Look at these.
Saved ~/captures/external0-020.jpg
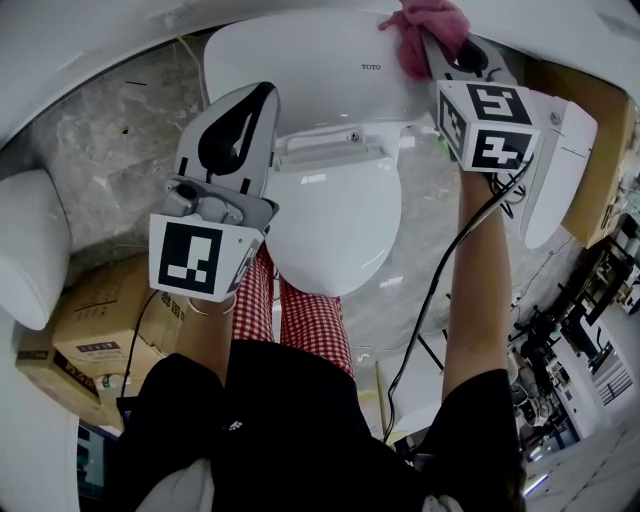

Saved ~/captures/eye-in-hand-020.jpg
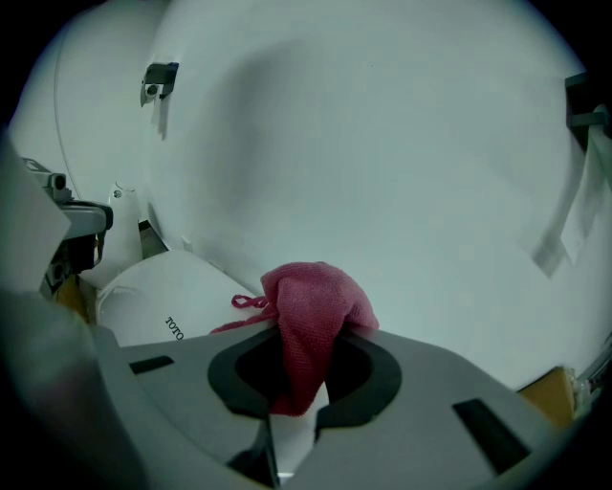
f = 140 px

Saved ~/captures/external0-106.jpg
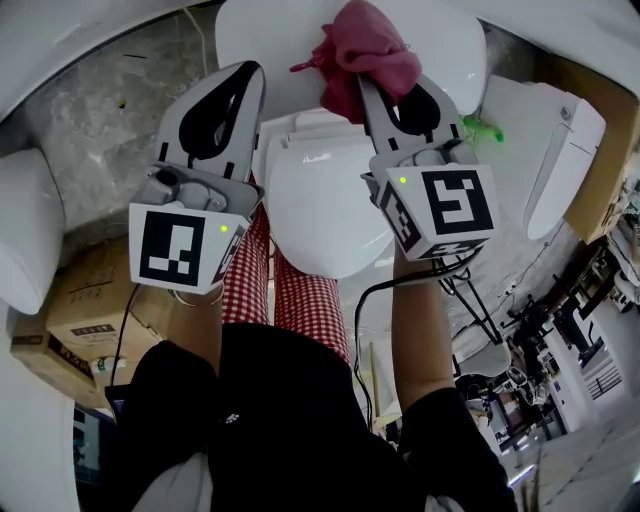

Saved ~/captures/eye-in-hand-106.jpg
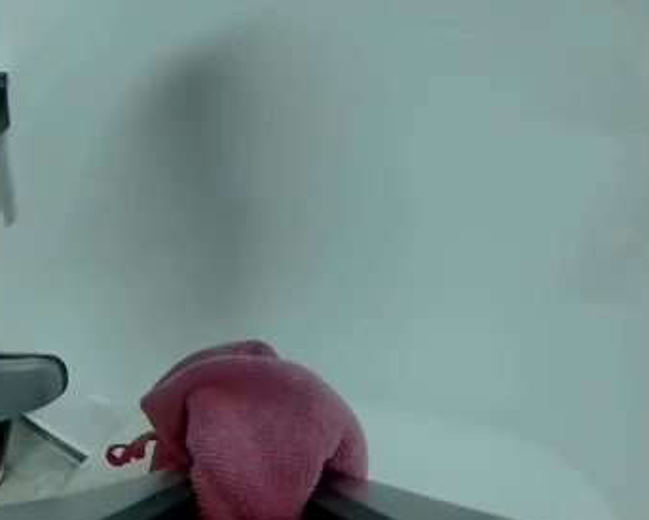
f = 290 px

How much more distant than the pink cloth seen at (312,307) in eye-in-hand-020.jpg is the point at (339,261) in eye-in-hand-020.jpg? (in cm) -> 15
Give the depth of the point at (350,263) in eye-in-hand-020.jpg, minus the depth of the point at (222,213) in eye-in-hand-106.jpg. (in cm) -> -8
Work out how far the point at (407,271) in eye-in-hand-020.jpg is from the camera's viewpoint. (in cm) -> 19
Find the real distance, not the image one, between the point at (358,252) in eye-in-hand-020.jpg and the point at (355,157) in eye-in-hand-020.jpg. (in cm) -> 13
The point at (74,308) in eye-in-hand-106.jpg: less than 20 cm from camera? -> nope
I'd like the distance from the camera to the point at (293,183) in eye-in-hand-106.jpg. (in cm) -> 29
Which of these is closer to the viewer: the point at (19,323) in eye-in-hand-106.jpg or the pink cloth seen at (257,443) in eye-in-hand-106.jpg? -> pink cloth seen at (257,443) in eye-in-hand-106.jpg
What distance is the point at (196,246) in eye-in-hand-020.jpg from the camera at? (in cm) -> 50
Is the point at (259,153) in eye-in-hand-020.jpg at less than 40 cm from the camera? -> yep
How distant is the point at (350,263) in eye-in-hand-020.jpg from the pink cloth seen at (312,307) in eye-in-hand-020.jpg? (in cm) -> 16
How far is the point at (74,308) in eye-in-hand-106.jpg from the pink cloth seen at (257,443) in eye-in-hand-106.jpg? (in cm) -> 55
